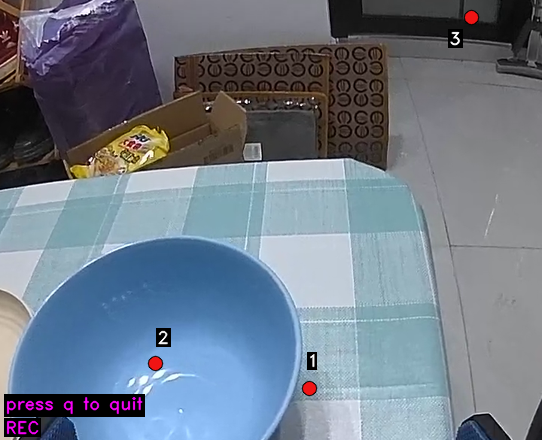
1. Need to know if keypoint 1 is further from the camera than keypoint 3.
No
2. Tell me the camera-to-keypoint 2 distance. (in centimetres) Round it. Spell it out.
Thirty-one centimetres
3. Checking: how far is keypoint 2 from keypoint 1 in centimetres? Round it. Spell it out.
Eleven centimetres
